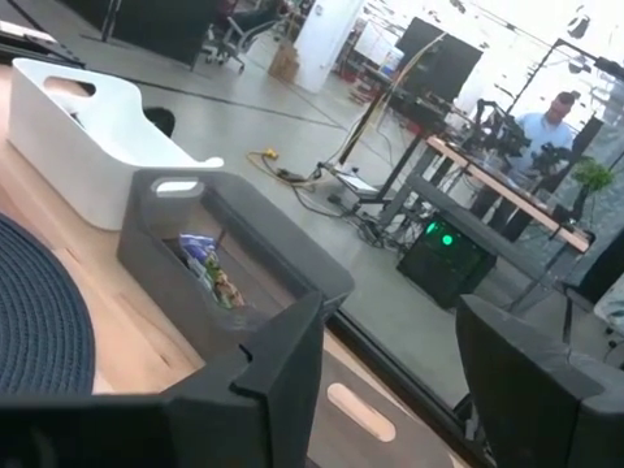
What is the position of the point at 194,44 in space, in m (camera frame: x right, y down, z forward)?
(-1.133, -1.841, 4.245)

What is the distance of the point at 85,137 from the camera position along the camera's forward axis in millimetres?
401

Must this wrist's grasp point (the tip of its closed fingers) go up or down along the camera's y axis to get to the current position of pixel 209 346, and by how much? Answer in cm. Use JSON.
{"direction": "down", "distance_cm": 7.0}

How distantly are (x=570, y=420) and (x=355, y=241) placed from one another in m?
3.087

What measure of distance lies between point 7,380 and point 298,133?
4.342m

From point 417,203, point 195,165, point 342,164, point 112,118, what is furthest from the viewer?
point 342,164

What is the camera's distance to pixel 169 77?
402.7 centimetres

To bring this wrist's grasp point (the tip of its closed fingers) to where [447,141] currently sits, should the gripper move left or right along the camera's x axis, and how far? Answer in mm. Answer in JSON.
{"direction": "right", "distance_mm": 1032}

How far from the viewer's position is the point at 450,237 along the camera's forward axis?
2.881 meters

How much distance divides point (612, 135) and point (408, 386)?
421.4 centimetres

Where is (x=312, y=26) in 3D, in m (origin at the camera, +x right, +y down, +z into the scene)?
(0.016, -2.296, 4.711)

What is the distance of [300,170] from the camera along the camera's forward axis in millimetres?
3688

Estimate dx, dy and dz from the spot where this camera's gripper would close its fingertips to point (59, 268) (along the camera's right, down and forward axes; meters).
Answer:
(-0.224, 0.008, 0.253)

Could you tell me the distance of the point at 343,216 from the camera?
342.8 centimetres

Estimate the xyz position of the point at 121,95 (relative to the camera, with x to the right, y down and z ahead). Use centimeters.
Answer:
(-23.7, -17.4, 55.5)

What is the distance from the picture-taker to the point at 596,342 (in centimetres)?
353.1

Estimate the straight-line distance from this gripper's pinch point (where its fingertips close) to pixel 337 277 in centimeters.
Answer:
31.4

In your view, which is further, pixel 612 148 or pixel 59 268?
pixel 612 148

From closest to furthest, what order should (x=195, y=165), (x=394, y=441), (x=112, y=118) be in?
(x=394, y=441) → (x=195, y=165) → (x=112, y=118)

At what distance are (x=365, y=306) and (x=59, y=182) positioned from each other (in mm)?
2113

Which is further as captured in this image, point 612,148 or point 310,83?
point 310,83

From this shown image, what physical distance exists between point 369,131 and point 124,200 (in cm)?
360.2

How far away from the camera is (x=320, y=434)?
0.297 metres

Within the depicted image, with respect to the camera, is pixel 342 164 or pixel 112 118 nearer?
pixel 112 118

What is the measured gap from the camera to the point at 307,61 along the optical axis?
480.7 cm

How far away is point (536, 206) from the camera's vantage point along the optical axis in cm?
260.6

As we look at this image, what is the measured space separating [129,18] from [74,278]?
167.07 inches
